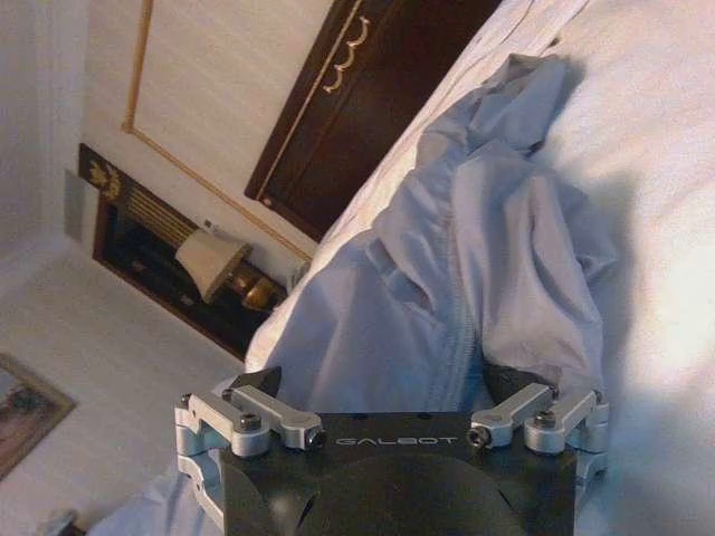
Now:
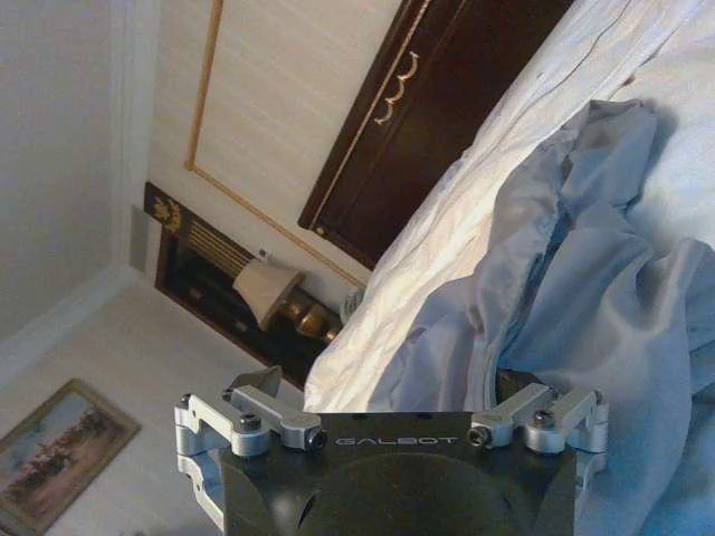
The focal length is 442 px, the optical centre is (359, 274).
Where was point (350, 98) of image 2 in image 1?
[298, 63]
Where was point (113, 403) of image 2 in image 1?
[45, 379]
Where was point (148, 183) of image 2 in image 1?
[82, 145]
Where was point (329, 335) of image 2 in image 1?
[274, 308]
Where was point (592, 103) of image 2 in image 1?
[511, 56]
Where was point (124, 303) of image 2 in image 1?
[58, 274]
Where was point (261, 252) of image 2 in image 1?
[207, 223]
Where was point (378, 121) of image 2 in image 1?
[327, 88]
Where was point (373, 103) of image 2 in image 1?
[322, 69]
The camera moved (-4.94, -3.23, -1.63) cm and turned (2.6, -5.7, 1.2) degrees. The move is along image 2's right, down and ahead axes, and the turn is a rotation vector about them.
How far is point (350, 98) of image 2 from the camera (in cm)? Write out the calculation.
In image 1: (298, 63)
Lens distortion: small
With the camera's turn undone = (298, 63) rotated by (-2.6, 5.7, -1.2) degrees = (339, 90)
Shift in x = 339 - 350 = -11 px
Pixels from centre = 339 - 359 = -20 px
Depth = (focal length * move right - pixels from centre * move ahead) / shift = (442 * (-4.94) - (-20) * (-1.63)) / (-11) = (-2183.48 - 32.6) / (-11) = -2216.08 / (-11) = 201.5 cm
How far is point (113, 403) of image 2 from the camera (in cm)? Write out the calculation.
In image 1: (45, 379)
Lens distortion: small
With the camera's turn undone = (45, 379) rotated by (-2.6, 5.7, -1.2) degrees = (106, 399)
Shift in x = 106 - 113 = -7 px, too small to triangulate
Depth by eye ~ 325.3 cm
